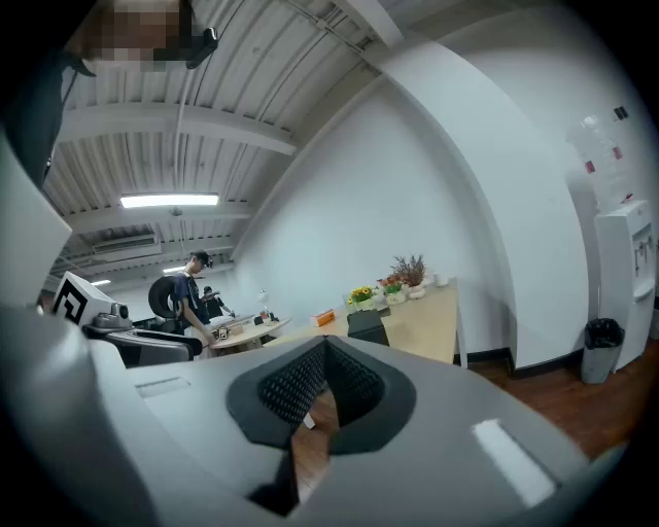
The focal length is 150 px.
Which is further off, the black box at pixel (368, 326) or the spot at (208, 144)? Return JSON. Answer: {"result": "spot at (208, 144)"}
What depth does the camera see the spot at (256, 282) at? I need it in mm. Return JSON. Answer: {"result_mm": 3479}
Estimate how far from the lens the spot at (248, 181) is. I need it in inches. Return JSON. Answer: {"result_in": 93.7}
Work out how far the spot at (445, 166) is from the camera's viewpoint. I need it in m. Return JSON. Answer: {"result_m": 0.876}
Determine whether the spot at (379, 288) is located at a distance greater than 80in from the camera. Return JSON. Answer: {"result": false}
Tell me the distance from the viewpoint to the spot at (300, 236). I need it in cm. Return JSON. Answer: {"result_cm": 211.3}
